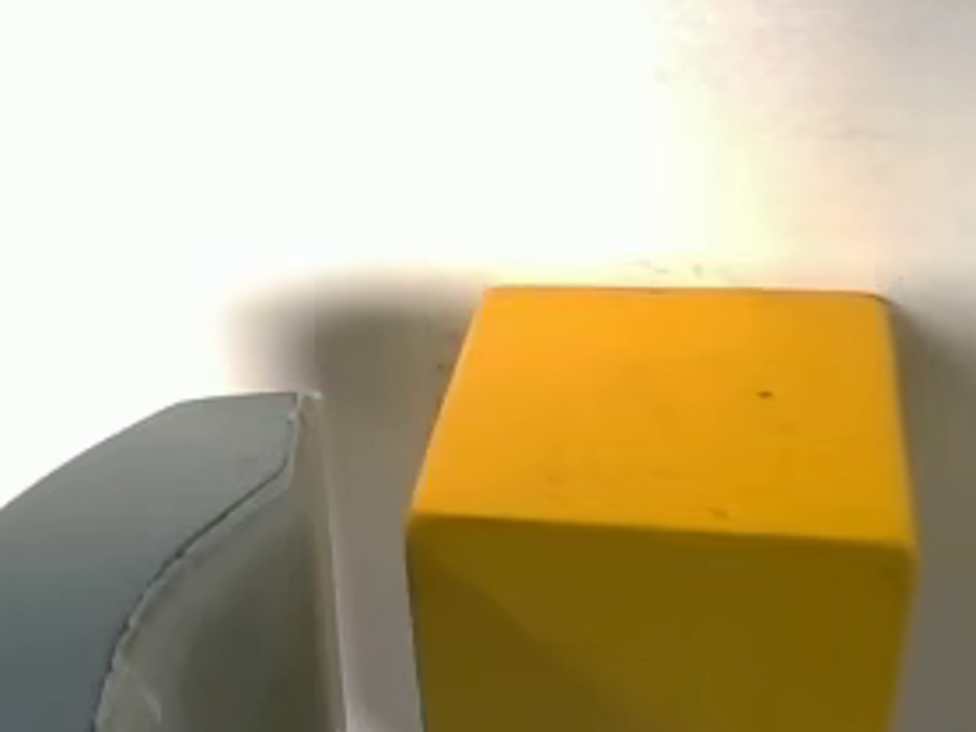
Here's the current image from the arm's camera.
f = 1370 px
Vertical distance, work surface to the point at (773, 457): 3.4cm
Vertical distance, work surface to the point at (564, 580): 4.5cm
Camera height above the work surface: 12.8cm
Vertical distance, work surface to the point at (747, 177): 0.0cm
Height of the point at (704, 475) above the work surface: 3.7cm
